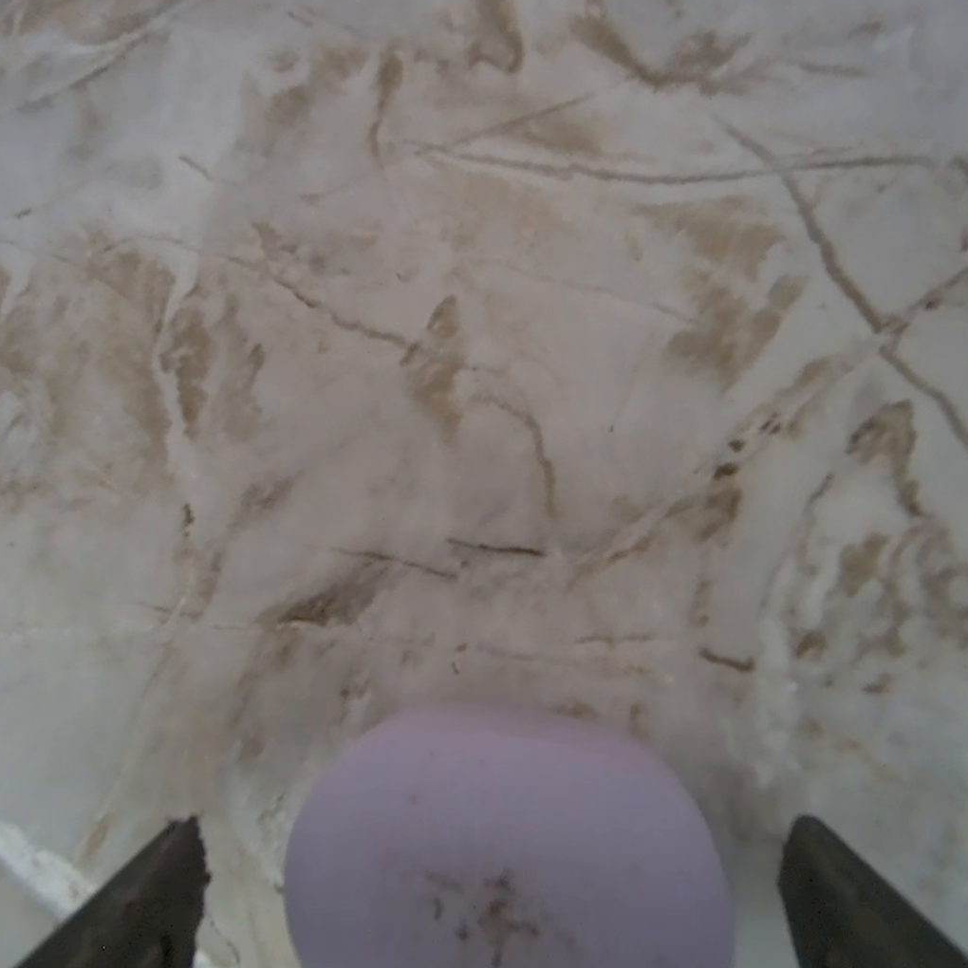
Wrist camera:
Q1. How far would my fingertips travel in a straight line to get to the lavender charging case at <509, 884>? Use centimetres. Format: JSON
A1. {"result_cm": 1.5}

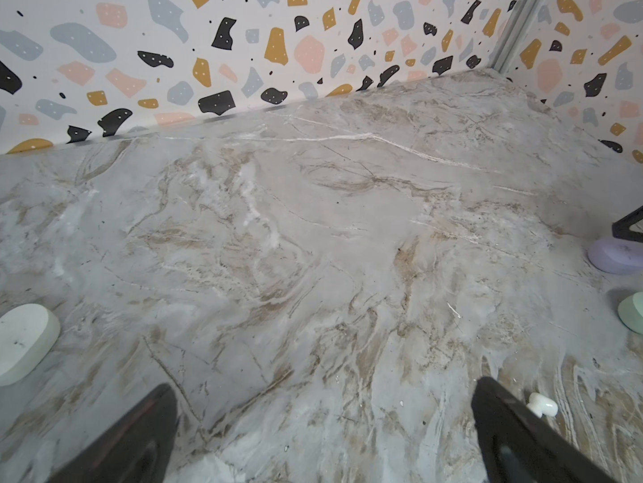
Q2. How far would my fingertips travel in a straight line to get to the shut white case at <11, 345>? Use centimetres. Format: JSON
A2. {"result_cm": 28.9}

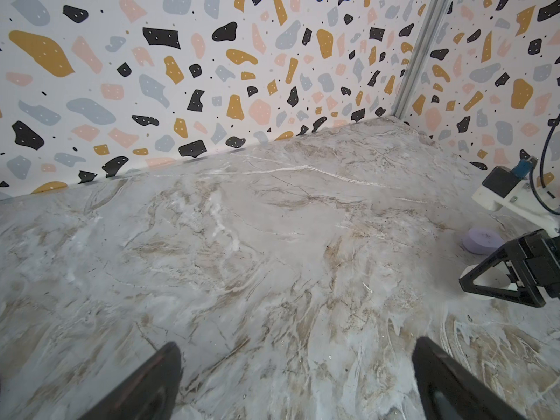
Q3. How far would my fingertips travel in a straight line to get to the lavender case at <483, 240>? Use centimetres. Format: JSON
A3. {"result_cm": 44.2}

